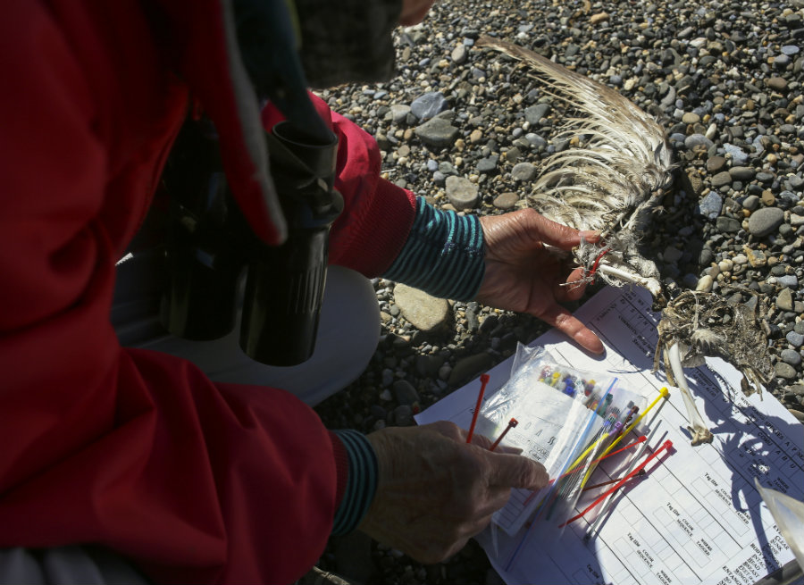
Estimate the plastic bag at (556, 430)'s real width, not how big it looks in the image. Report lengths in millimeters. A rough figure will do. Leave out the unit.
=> 109
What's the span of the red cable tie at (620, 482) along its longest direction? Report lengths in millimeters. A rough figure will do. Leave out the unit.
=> 109
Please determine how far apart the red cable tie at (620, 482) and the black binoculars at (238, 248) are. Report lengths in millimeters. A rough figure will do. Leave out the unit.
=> 332
